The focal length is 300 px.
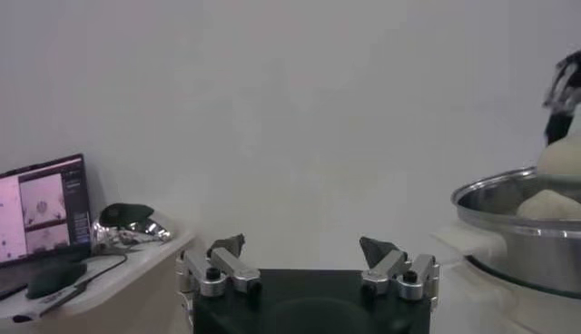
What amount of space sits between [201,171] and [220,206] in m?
0.10

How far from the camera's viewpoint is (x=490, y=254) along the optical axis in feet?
1.05

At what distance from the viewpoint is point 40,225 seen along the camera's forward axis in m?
0.77

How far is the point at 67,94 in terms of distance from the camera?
784mm

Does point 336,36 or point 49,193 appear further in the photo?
point 49,193

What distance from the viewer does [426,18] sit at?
666 mm

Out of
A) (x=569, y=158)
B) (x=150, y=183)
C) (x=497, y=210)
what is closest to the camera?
(x=569, y=158)

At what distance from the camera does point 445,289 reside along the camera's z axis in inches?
23.92

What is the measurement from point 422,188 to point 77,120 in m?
0.89

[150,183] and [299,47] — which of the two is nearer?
[299,47]

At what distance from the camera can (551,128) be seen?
0.38m

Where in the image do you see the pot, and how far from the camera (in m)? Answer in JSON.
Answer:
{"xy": [508, 227], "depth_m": 0.301}

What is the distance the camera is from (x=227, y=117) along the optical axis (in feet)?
2.41

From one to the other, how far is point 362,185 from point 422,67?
29.7cm

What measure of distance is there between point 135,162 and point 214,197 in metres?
0.23

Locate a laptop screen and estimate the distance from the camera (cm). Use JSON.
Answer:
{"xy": [41, 209], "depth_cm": 77.2}

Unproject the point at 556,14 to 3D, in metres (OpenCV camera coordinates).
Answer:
(0.560, -0.330, 0.627)

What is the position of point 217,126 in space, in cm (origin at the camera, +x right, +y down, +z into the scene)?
(-18.0, -11.2, 73.9)

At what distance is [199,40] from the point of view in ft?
2.41
